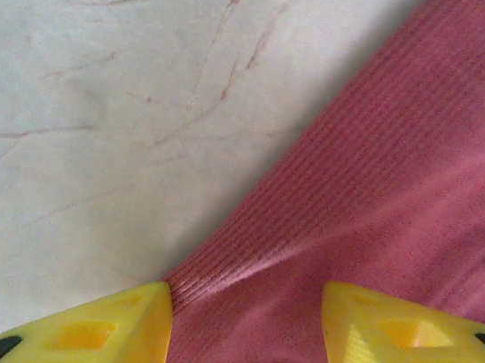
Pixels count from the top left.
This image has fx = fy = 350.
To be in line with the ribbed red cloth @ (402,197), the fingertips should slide 34 mm right.
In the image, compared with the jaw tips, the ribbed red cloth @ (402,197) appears higher.
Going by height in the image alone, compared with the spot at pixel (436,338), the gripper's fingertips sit higher.
